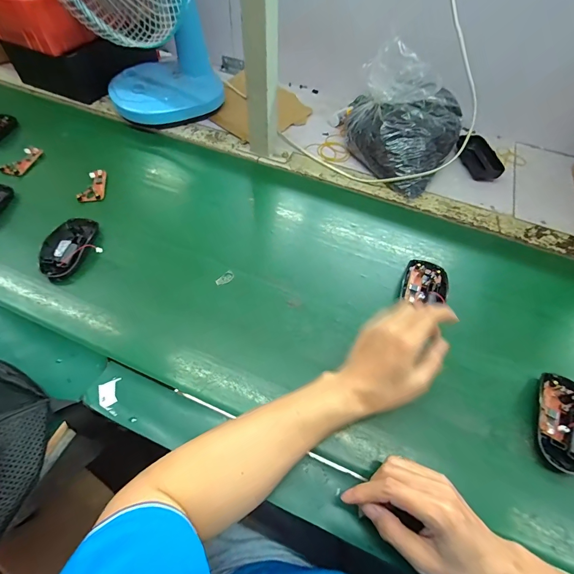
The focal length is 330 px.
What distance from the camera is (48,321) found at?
0.41m

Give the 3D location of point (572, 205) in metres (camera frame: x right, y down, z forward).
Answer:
(0.509, -0.145, 0.583)

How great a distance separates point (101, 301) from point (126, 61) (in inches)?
24.19

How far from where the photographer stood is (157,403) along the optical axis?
1.177 ft

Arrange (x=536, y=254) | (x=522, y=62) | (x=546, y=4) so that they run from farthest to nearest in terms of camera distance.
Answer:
(x=522, y=62) → (x=546, y=4) → (x=536, y=254)

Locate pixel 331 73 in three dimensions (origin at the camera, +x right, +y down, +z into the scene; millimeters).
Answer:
(98, -475, 727)

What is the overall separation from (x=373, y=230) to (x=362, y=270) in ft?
0.27

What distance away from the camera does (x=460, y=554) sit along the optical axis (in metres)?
0.25

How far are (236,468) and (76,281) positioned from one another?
336 millimetres

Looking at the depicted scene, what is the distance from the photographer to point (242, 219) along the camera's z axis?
1.676 ft

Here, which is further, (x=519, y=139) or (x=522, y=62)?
(x=519, y=139)

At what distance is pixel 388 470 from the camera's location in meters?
0.29

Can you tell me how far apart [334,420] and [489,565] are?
0.507ft

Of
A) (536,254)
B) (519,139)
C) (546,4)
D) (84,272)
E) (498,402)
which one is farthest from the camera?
(519,139)

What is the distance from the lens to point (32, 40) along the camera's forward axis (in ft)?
1.89

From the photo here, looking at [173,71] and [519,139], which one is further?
[519,139]

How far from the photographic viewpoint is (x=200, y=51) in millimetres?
638

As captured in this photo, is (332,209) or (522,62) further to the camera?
(522,62)

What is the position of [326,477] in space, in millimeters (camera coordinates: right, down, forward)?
(39, 191, 327)

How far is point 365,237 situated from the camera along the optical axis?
1.658 feet

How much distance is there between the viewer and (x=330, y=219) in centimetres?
51.4

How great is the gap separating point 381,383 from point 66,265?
16.69 inches

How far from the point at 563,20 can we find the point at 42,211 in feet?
3.07
